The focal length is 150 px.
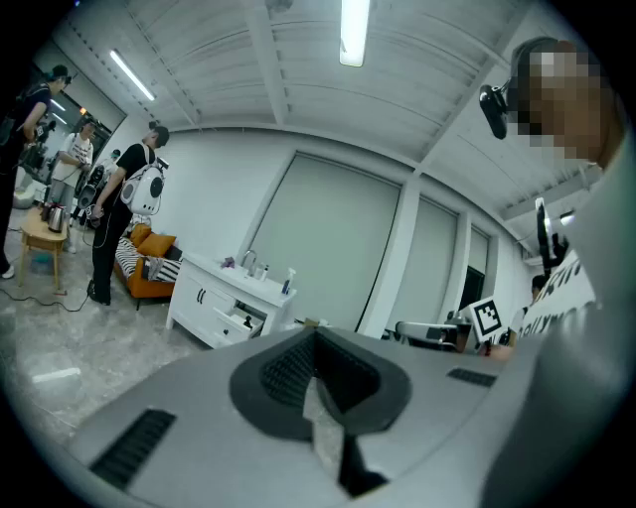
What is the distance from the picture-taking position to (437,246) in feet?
5.505

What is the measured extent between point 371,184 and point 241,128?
2.307m

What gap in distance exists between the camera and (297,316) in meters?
1.660

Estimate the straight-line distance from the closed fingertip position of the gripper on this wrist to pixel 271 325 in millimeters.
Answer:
1078

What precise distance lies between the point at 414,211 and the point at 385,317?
1275 millimetres

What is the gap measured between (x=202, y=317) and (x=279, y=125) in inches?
96.26

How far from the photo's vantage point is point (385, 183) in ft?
6.061

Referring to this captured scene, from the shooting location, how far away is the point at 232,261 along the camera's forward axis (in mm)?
1494

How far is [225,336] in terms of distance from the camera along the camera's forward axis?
80.6 cm

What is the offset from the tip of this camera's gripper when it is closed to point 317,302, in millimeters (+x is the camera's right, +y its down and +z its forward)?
(15, 514, 1568)

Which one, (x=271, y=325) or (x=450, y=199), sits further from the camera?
(x=450, y=199)

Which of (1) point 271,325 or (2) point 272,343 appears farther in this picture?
(1) point 271,325

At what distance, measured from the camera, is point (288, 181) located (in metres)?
1.904

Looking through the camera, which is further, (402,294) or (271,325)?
(402,294)

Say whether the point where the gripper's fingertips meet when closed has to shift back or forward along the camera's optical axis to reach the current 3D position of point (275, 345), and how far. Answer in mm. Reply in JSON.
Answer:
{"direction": "back", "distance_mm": 34}

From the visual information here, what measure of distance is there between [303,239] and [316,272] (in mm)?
419

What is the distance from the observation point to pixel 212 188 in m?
1.764

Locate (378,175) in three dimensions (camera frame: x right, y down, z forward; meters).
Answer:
(0.859, -1.075, 1.837)

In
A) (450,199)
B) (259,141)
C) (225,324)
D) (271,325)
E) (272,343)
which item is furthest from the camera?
(259,141)

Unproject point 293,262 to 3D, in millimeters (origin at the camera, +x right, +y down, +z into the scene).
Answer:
(-257, 110, 1744)

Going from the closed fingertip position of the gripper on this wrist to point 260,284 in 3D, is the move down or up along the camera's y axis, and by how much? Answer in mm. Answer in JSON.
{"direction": "down", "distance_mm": 249}

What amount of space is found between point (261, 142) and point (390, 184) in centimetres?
194.6

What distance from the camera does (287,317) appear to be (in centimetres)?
153.0

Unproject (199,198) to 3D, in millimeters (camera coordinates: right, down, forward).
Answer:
(-1648, -772, 1748)

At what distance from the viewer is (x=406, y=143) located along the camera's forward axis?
1.441 meters

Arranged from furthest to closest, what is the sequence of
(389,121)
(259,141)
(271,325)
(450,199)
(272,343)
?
(259,141), (450,199), (389,121), (271,325), (272,343)

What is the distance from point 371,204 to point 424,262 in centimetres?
101.3
